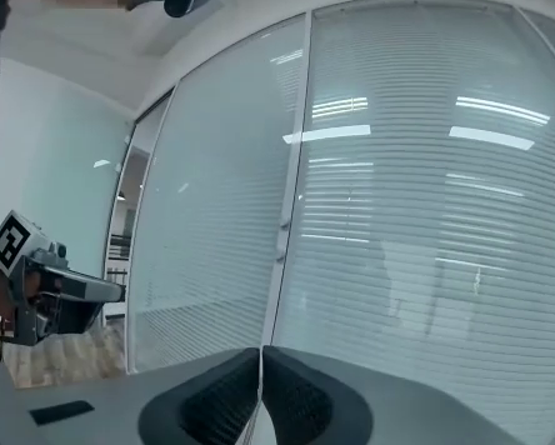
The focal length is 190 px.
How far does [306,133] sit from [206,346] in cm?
88.4

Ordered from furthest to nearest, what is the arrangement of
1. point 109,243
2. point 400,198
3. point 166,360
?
point 109,243 → point 166,360 → point 400,198

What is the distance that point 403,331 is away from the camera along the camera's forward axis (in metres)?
0.367

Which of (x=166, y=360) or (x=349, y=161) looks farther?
(x=166, y=360)

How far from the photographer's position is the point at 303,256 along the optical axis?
1.745 feet

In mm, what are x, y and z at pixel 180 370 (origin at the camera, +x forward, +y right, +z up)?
(54, -37, -56)

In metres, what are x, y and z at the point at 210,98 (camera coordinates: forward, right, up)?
(0.982, -0.367, 0.729)

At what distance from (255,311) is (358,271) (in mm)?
341

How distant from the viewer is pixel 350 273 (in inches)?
18.20

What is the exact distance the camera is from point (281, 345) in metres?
0.491

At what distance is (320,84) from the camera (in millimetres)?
643

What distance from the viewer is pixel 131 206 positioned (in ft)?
6.085

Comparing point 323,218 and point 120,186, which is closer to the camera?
point 323,218

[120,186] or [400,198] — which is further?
[120,186]

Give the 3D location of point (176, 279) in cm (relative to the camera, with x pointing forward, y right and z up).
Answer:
(78.7, -47.4, -25.8)

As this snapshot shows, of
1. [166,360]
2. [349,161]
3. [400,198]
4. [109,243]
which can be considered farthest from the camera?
[109,243]

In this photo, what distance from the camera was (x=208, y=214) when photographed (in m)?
0.763

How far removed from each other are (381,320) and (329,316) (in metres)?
0.135

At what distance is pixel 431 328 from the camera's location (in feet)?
1.112

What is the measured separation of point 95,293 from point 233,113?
0.912 meters

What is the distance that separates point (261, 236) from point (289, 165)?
9.82 inches

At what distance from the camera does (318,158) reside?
1.907 feet
